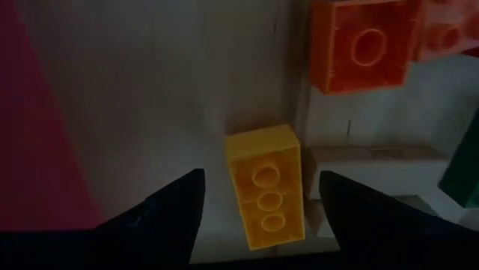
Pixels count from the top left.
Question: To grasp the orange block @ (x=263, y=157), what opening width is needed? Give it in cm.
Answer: Maybe 3.1 centimetres.

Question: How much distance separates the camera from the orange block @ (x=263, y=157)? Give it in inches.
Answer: Close to 4.4 inches.

